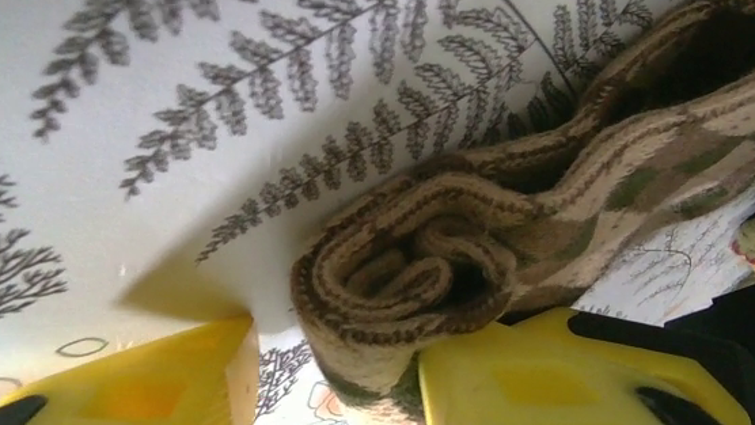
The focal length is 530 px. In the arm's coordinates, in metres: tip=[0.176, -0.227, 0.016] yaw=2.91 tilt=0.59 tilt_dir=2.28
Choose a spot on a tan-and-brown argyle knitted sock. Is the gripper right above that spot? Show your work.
Tan-and-brown argyle knitted sock: at (413, 277)
Spot straight below the gripper: (320, 301)
Gap right in the picture ≈ 0.009 m
Gap up in the picture ≈ 0.022 m
Picture right, in the arm's axes = (cos(yaw), sin(yaw)) = (cos(2.91), sin(2.91)) = (-0.973, 0.230)
Picture up, in the arm's axes = (-sin(yaw), cos(yaw)) = (-0.230, -0.973)
Move = gap right × picture right + gap up × picture up = 0.009 × (-0.973, 0.230) + 0.022 × (-0.230, -0.973) = (-0.014, -0.019) m
Target = tip + move = (0.176, -0.227) + (-0.014, -0.019) = (0.162, -0.246) m
Distance to move = √((-0.014)² + (-0.019)²) = 0.024 m
Lined up (within 0.02 m)? 0.024 ≥ 0.02, so no
